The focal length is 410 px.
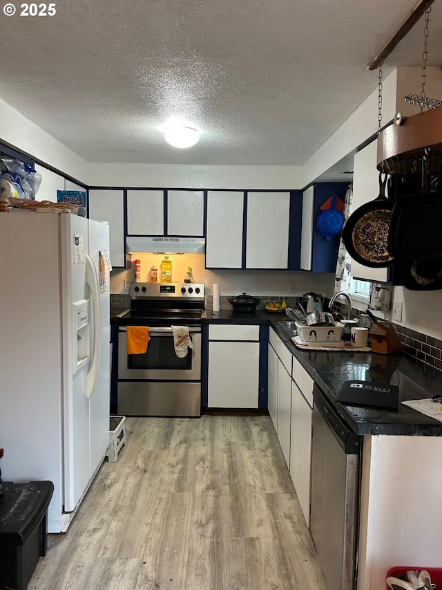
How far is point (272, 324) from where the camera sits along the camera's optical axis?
142 inches

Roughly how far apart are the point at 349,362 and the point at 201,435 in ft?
5.52

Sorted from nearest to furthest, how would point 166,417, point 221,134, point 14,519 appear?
1. point 14,519
2. point 221,134
3. point 166,417

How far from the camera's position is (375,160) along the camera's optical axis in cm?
217

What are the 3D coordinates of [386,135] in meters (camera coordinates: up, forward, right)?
(0.62, 1.62, 0.65)

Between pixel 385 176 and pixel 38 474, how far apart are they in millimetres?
2267

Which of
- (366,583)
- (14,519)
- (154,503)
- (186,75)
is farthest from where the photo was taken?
(154,503)

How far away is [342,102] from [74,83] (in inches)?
59.5

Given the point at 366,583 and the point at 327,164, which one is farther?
the point at 327,164

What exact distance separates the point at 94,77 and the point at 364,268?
5.79ft

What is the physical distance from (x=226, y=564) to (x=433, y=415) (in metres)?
1.24

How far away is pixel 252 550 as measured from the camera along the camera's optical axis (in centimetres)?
207

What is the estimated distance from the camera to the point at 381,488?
4.66 feet

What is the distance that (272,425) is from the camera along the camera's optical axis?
3.65m

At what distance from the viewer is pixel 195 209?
4121 millimetres

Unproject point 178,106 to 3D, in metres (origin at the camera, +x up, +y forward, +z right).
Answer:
(1.15, 2.52, -0.26)

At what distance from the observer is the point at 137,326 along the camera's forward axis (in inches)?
147

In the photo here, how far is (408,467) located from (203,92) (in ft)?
6.79

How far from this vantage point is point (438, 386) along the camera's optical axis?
1.84 meters

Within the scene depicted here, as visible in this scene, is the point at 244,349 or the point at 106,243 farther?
the point at 244,349

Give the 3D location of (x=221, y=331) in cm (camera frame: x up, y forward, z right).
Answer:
(-34, 381, 0)

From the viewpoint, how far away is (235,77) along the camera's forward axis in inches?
83.4
